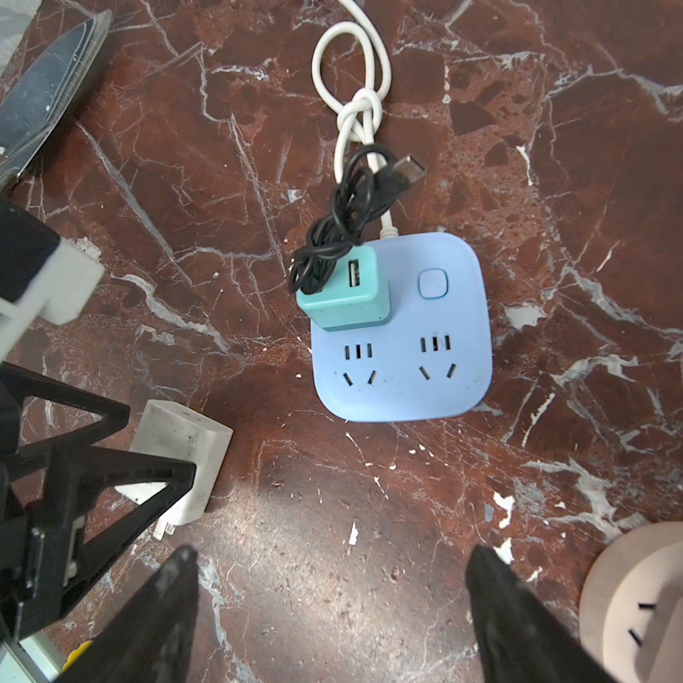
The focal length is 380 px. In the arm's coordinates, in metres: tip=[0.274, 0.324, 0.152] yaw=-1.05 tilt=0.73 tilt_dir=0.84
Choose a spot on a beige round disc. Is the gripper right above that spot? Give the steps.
Beige round disc: at (634, 579)
Where the gripper would land: (395, 491)
Error right in the image ≈ 0.106 m
Error up in the image ≈ -0.028 m
Image right, in the arm's axes = (cos(yaw), sin(yaw)) = (cos(-1.05), sin(-1.05)) = (0.498, -0.867)
Image up, in the arm's axes = (-sin(yaw), cos(yaw)) = (0.867, 0.498)
Move = error right × image right + error up × image up = 0.106 × (0.498, -0.867) + (-0.028) × (0.867, 0.498) = (0.029, -0.106) m
Goal = tip + move = (0.274, 0.324) + (0.029, -0.106) = (0.303, 0.218) m
Distance to move = √(0.029² + (-0.106)²) = 0.110 m
Lined up (within 0.02 m)? 0.110 ≥ 0.02, so no
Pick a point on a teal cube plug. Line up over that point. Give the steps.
Teal cube plug: at (342, 289)
Where the gripper would land: (395, 491)
Error right in the image ≈ -0.013 m
Error up in the image ≈ 0.090 m
Image right, in the arm's axes = (cos(yaw), sin(yaw)) = (cos(-1.05), sin(-1.05)) = (0.498, -0.867)
Image up, in the arm's axes = (-sin(yaw), cos(yaw)) = (0.867, 0.498)
Move = error right × image right + error up × image up = -0.013 × (0.498, -0.867) + 0.090 × (0.867, 0.498) = (0.072, 0.056) m
Goal = tip + move = (0.274, 0.324) + (0.072, 0.056) = (0.346, 0.380) m
Distance to move = √(0.072² + 0.056²) = 0.091 m
Lined up before moving (within 0.02 m)? 0.091 ≥ 0.02, so no
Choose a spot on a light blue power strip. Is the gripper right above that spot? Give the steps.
Light blue power strip: at (398, 354)
Where the gripper would land: (395, 491)
Error right in the image ≈ 0.007 m
Error up in the image ≈ 0.070 m
Image right, in the arm's axes = (cos(yaw), sin(yaw)) = (cos(-1.05), sin(-1.05)) = (0.498, -0.867)
Image up, in the arm's axes = (-sin(yaw), cos(yaw)) = (0.867, 0.498)
Move = error right × image right + error up × image up = 0.007 × (0.498, -0.867) + 0.070 × (0.867, 0.498) = (0.064, 0.029) m
Goal = tip + move = (0.274, 0.324) + (0.064, 0.029) = (0.338, 0.353) m
Distance to move = √(0.064² + 0.029²) = 0.070 m
Lined up (within 0.02 m)? 0.070 ≥ 0.02, so no
